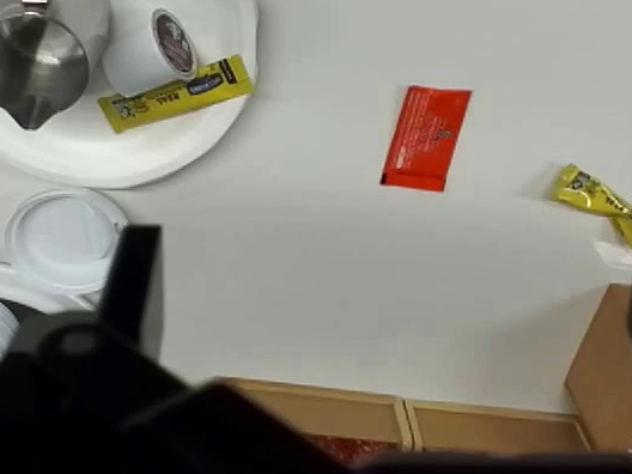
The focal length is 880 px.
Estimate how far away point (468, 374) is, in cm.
75.4
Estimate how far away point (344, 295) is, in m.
0.70
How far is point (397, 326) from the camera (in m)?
0.72
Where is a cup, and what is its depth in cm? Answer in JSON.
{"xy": [153, 58], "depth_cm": 54.4}
